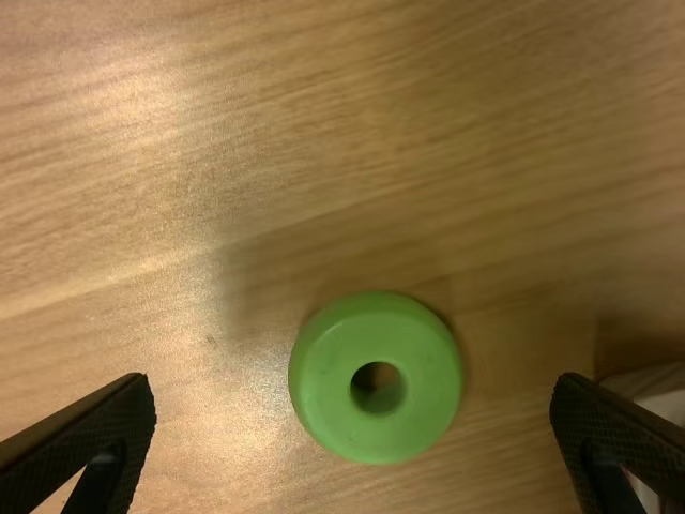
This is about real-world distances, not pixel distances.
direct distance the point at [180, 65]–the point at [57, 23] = 3.7 centimetres
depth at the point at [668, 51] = 12.8 centimetres
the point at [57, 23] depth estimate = 12.1 centimetres
